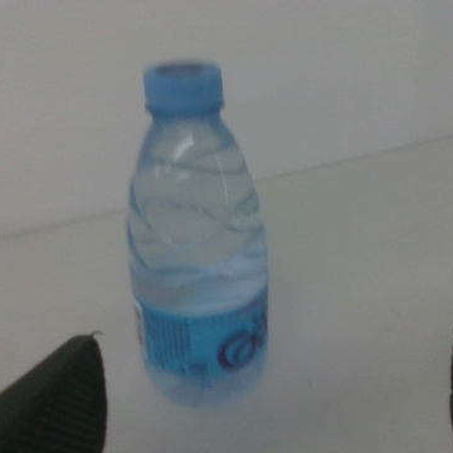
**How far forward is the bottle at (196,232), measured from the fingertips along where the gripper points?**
About 4.9 in.

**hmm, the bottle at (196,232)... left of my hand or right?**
Left.

